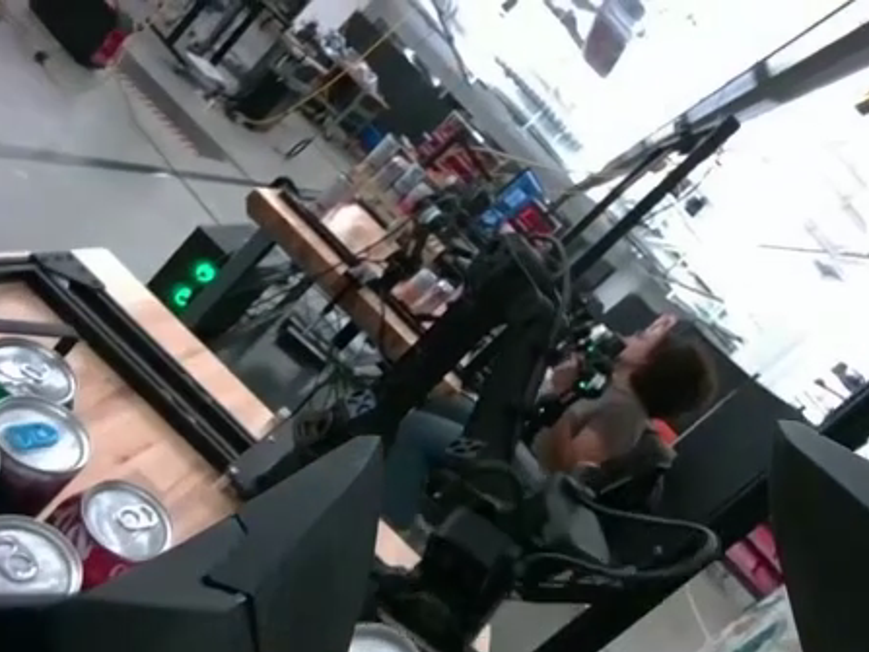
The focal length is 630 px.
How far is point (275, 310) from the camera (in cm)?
276.3
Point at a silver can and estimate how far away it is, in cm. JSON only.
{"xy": [37, 431], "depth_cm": 32.8}
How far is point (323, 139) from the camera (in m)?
5.364
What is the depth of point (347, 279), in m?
1.728
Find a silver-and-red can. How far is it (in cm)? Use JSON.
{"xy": [111, 518], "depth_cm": 34.0}
